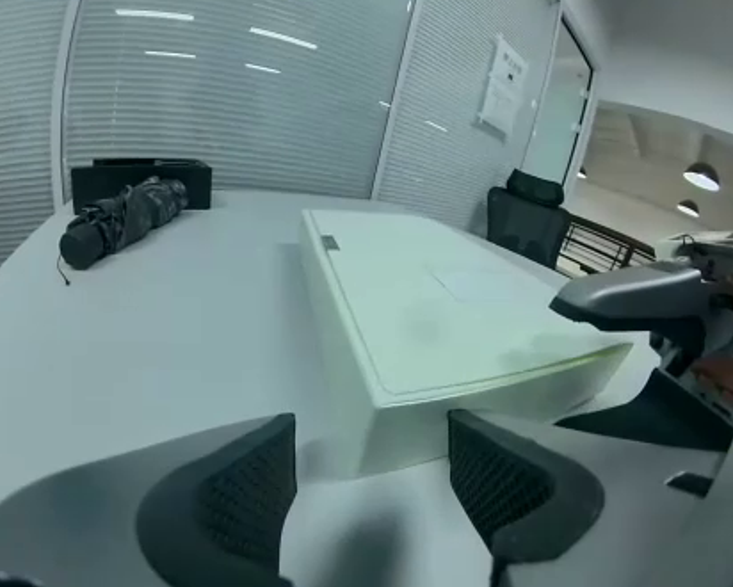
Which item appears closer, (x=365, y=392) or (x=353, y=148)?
(x=365, y=392)

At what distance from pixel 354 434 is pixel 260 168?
86.5 cm

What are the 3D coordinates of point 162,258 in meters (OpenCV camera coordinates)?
(-0.217, -0.036, 0.245)

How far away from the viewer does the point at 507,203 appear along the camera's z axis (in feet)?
4.364

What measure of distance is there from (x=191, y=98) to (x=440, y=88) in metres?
0.933

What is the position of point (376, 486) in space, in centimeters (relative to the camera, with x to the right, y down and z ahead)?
(0.4, 8.9, 10.8)

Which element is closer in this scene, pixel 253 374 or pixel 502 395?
pixel 502 395

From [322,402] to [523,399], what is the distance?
112 mm

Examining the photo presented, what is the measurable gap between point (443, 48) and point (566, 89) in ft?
4.708

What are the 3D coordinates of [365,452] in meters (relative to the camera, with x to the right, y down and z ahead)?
(0.000, 0.066, 0.102)

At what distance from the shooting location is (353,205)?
784 millimetres

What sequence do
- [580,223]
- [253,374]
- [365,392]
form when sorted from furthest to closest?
1. [580,223]
2. [253,374]
3. [365,392]

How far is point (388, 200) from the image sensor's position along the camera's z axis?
1093 mm

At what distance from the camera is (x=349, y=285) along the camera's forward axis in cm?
16.1

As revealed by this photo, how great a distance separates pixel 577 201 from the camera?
199.51 inches

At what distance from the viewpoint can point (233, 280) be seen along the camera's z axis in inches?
9.59

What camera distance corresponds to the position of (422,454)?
0.117 m

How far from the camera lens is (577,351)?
13.7 centimetres

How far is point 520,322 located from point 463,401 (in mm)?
66

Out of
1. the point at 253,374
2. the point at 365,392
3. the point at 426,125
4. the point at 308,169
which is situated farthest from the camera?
the point at 426,125

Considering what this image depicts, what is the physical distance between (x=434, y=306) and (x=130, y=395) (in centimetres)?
16.7

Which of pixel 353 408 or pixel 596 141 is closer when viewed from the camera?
pixel 353 408

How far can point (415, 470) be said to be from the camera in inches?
4.69
